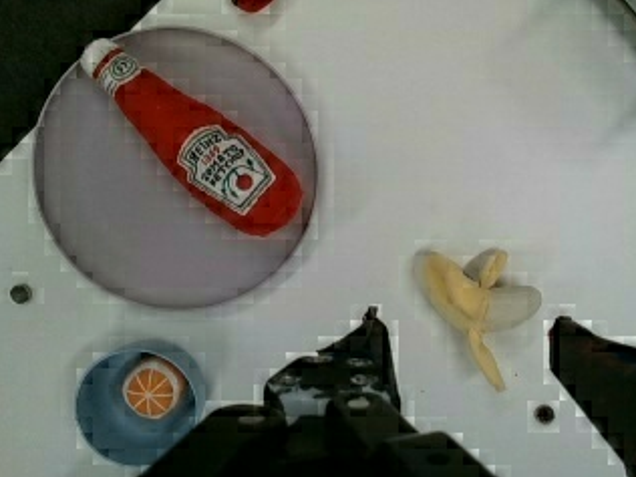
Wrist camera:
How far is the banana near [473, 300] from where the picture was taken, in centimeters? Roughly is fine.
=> approx. 55 centimeters
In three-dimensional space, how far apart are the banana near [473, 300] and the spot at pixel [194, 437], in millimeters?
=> approx. 482 millimeters
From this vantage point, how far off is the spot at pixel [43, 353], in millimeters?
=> approx. 593 millimeters
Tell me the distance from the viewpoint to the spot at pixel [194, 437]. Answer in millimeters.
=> approx. 99 millimeters
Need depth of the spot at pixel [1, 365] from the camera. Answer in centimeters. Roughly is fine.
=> approx. 60 centimeters
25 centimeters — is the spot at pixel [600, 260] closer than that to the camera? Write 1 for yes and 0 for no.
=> 0
